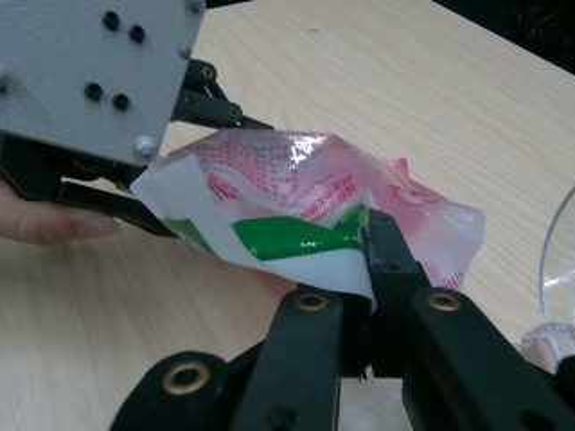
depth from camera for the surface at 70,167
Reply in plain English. The surface at 70,167 sits 16.8 cm from the camera.
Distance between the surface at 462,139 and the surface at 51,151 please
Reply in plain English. From the surface at 462,139 to the surface at 51,151 it is 31.9 cm.
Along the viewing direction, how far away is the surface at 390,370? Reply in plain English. The photo places the surface at 390,370 at a depth of 7.9 cm.
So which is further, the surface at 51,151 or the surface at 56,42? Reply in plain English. Of the surface at 51,151 and the surface at 56,42, the one with the larger depth is the surface at 51,151.
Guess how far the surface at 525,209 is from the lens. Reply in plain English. The camera's distance to the surface at 525,209 comes out to 29.4 cm.
